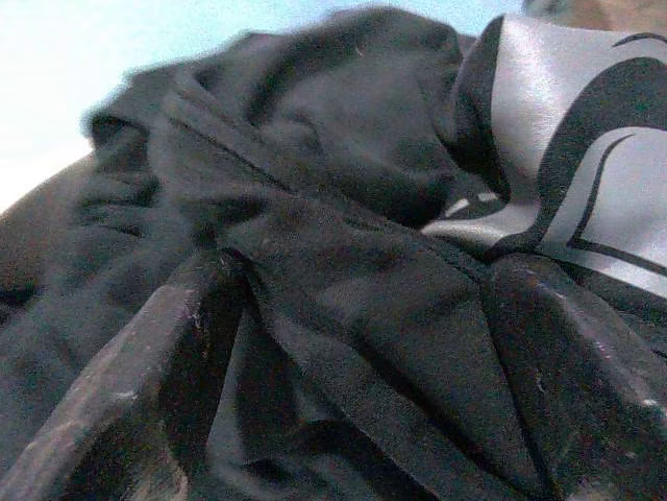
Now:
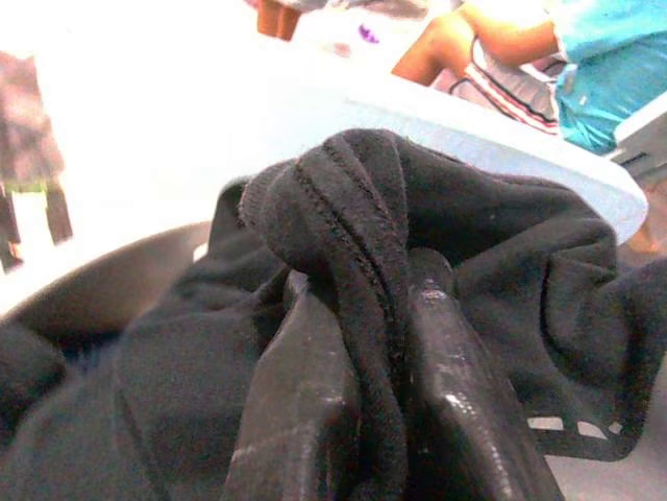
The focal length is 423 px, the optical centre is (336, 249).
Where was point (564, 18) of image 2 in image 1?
out of view
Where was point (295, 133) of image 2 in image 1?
[144, 46]
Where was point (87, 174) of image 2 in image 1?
out of view
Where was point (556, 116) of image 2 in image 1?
out of view
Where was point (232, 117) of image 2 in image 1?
[80, 53]
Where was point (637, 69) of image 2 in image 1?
out of view
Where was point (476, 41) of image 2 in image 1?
out of view
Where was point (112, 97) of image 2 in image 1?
out of view
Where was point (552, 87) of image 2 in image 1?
out of view
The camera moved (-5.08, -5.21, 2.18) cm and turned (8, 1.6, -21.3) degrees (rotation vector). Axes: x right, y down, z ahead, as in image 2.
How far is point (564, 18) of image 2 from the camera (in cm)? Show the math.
Match in image 1: out of view, so can't triangulate
Estimated depth ~ 75.7 cm
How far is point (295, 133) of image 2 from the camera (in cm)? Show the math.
Match in image 1: (144, 46)
Lens distortion: small
Without the rotation = (144, 46) rotated by (-8, -1.6, 21.3) degrees = (215, 58)
Parallax in x = 215 - 295 = -80 px
Pixels from centre = 215 - 336 = -121 px
Depth = (focal length * move right - pixels from centre * move ahead) / parallax = (423 * (-5.08) - (-121) * 2.18) / (-80) = (-2148.84 - (-263.78)) / (-80) = -1885.06 / (-80) = 23.6 cm
